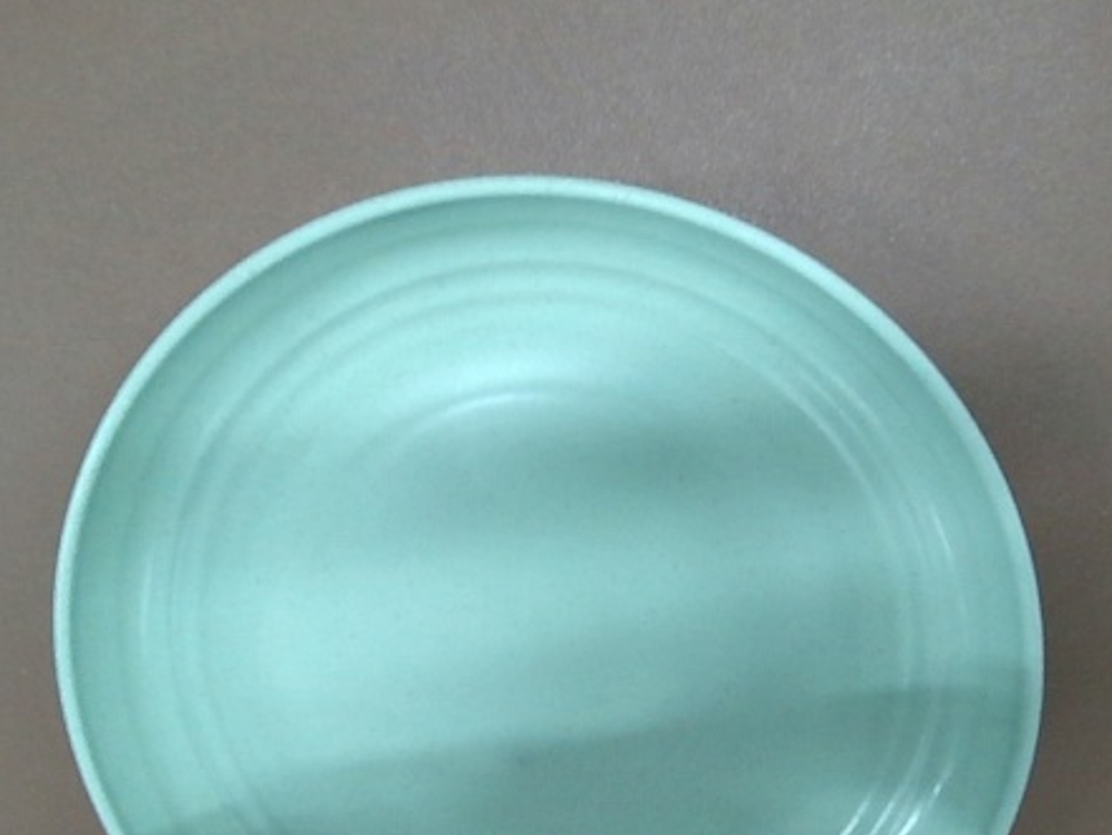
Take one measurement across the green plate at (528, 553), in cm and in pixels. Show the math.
Actual size ≈ 19.1 cm
Opposite edges: (59, 562), (1040, 632)
Size in the image = sqrt((1040 - 59)^2 + (632 - 562)^2) = 983 px
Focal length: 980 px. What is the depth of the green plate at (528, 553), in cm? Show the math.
Depth = focal length * actual size / size in the image = 980 * 19.1 / 983 = 19.0 cm
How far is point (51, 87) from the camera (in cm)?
19.7
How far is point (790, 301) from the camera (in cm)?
17.5
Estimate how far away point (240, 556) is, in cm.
21.1
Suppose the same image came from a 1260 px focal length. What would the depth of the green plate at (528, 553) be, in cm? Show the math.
Depth = focal length * actual size / size in the image = 1260 * 19.1 / 983 = 24.5 cm
